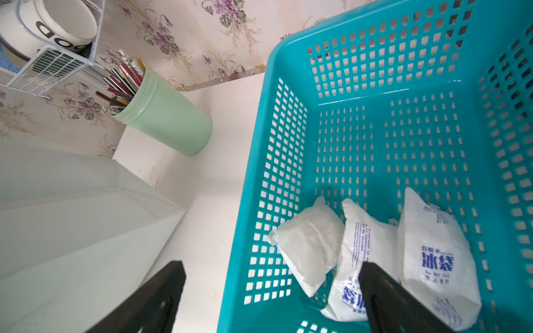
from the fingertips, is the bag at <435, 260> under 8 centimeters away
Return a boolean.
False
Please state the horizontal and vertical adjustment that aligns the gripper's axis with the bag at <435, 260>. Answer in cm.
right 14.1; down 5.0
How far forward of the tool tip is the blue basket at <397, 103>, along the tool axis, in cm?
20.9
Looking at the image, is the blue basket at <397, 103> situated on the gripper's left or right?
right
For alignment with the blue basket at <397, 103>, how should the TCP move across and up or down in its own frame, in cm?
right 17.8; up 4.4
